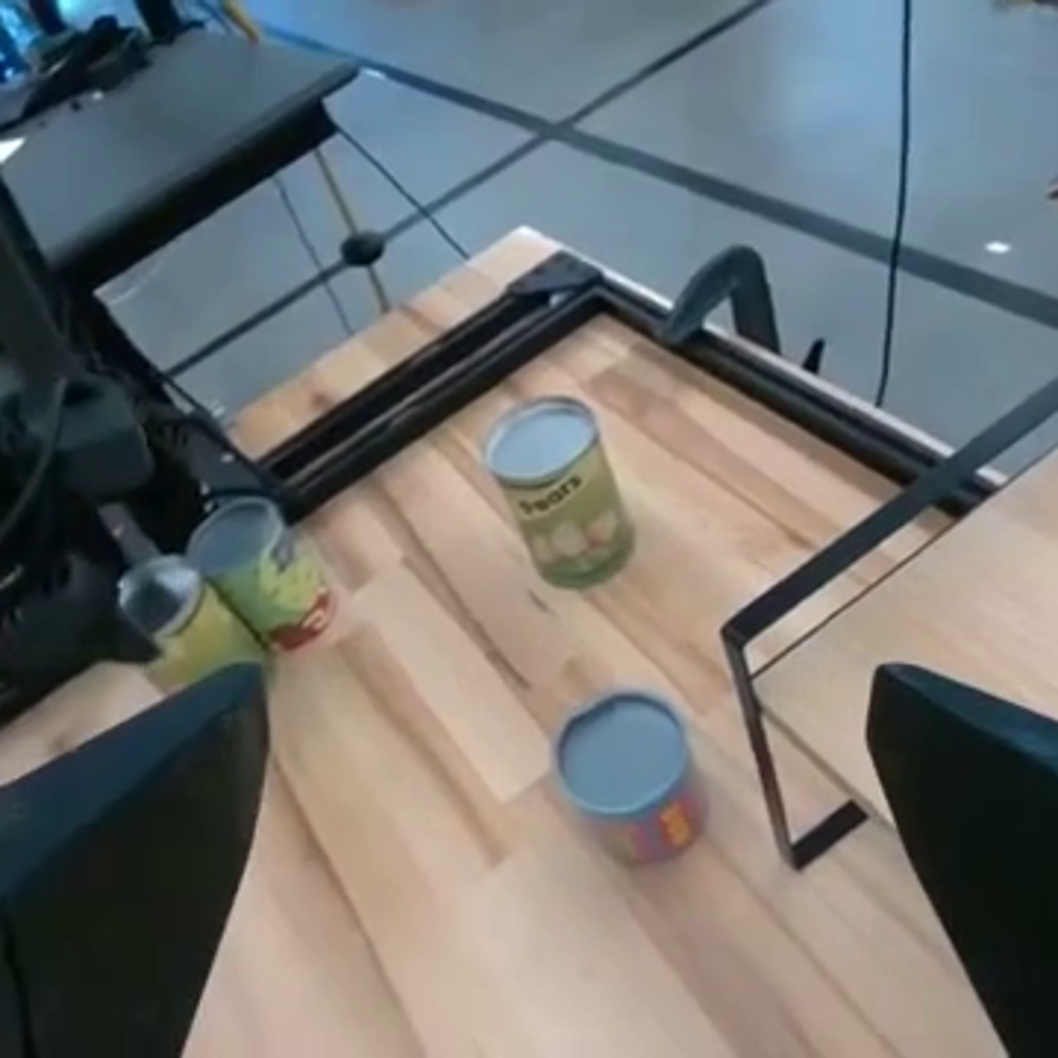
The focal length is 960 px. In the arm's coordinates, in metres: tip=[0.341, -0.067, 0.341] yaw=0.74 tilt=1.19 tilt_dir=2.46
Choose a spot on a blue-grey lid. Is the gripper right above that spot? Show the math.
Blue-grey lid: pixel (621, 739)
Where the gripper would land: below the image
Offset right in the image ≈ -0.057 m
Offset up in the image ≈ 0.194 m
Image right, in the arm's axes = (cos(yaw), sin(yaw)) = (cos(0.74), sin(0.74)) = (0.738, 0.674)
Image up, in the arm's axes = (-sin(yaw), cos(yaw)) = (-0.674, 0.738)
Move = offset right × image right + offset up × image up = -0.057 × (0.738, 0.674) + 0.194 × (-0.674, 0.738) = (-0.173, 0.105) m
Target = tip + move = (0.341, -0.067) + (-0.173, 0.105) = (0.168, 0.038) m
Distance to move = √((-0.173)² + 0.105²) = 0.202 m
Lined up (within 0.02 m)? 0.202 ≥ 0.02, so no
